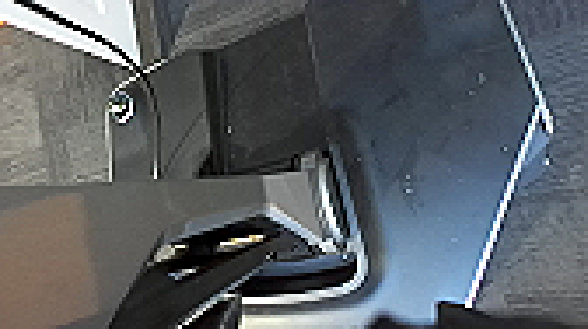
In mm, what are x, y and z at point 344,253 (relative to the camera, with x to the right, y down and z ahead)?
(82, 121, 426)

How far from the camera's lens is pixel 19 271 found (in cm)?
9.1

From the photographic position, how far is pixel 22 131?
1095mm

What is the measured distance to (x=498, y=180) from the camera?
0.34 meters

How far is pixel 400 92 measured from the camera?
39.4 cm

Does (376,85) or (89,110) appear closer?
(376,85)

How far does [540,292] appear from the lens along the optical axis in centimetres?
56.9

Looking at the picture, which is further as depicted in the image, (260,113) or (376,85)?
(260,113)

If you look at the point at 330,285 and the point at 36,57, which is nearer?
the point at 330,285

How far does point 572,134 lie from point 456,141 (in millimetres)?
385

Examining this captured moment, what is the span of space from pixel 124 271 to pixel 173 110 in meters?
0.46

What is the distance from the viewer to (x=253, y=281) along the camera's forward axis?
46.4 cm

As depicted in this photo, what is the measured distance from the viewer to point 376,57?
412 millimetres

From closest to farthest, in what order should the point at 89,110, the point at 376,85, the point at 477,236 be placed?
the point at 477,236, the point at 376,85, the point at 89,110

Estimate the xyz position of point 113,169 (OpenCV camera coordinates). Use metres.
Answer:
(-0.322, 0.005, 0.570)

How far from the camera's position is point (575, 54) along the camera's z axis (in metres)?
0.54

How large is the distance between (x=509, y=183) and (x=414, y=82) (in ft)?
0.53

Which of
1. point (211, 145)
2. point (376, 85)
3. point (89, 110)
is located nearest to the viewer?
point (376, 85)

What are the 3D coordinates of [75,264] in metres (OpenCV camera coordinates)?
(-0.073, 0.034, 0.105)

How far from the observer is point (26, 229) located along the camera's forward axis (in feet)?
0.31

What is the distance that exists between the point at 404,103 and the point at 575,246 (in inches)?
18.63

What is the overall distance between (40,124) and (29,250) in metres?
1.26

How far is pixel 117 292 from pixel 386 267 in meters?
0.33
